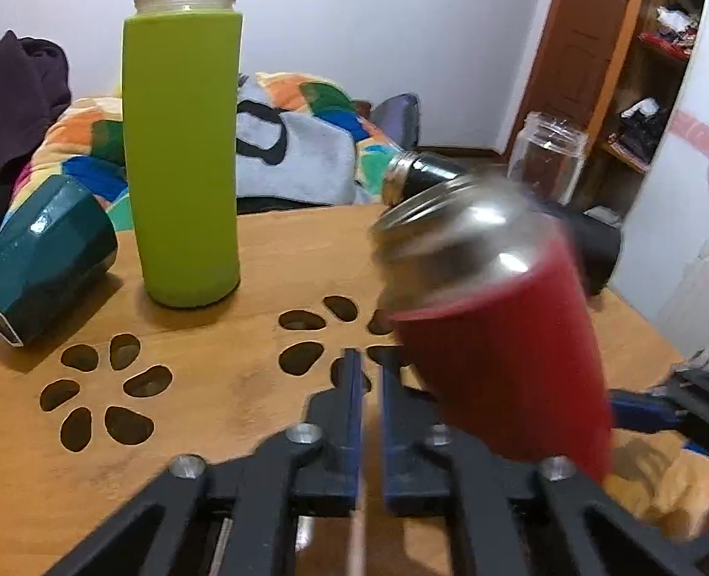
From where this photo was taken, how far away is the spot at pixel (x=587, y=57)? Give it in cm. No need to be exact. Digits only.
160
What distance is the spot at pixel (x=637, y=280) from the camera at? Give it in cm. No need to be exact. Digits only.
118
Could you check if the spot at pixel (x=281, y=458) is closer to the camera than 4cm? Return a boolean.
false
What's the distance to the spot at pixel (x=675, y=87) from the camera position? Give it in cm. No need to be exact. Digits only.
101
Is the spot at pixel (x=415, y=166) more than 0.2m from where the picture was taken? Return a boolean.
true
